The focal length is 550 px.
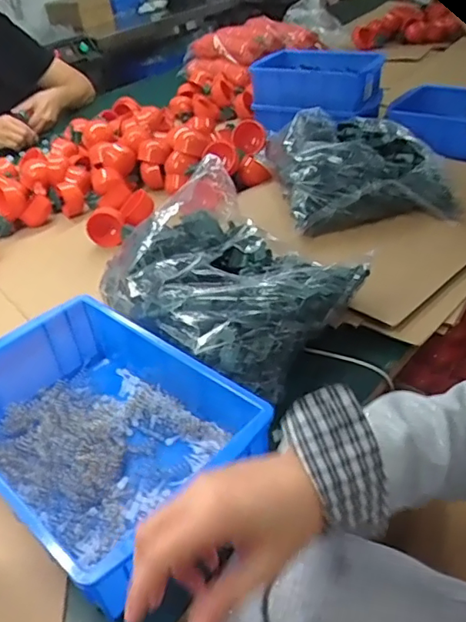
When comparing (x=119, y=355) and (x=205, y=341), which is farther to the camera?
(x=119, y=355)

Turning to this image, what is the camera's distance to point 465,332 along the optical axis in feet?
2.972

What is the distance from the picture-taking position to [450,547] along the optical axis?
1.996 ft

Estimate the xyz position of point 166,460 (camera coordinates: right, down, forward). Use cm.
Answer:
(-6.5, 14.7, 53.3)

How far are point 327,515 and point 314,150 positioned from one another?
2.191 feet

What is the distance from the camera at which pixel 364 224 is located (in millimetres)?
836

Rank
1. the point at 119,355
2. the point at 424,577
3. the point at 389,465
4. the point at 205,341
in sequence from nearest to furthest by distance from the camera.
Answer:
the point at 389,465, the point at 424,577, the point at 205,341, the point at 119,355

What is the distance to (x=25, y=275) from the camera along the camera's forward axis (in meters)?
0.885

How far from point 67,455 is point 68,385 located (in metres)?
0.109

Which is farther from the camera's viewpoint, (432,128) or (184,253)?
(432,128)

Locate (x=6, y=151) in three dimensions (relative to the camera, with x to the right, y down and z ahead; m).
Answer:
(-0.545, -0.385, 1.321)

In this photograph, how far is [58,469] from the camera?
522 millimetres

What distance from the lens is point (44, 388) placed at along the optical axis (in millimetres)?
615

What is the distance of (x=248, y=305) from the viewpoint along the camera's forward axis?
57.6cm

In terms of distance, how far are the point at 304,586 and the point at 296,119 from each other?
78.2 cm

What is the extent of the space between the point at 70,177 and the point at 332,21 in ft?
4.948

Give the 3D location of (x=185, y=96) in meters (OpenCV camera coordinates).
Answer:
(-0.124, -0.564, 1.445)

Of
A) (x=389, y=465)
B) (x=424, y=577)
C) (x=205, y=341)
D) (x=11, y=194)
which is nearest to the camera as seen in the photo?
(x=389, y=465)

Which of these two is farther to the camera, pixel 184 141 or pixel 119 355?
pixel 184 141

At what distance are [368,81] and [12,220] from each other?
0.766m

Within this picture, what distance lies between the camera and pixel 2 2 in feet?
8.032

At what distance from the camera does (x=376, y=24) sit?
2077 millimetres

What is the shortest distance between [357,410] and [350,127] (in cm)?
81.0
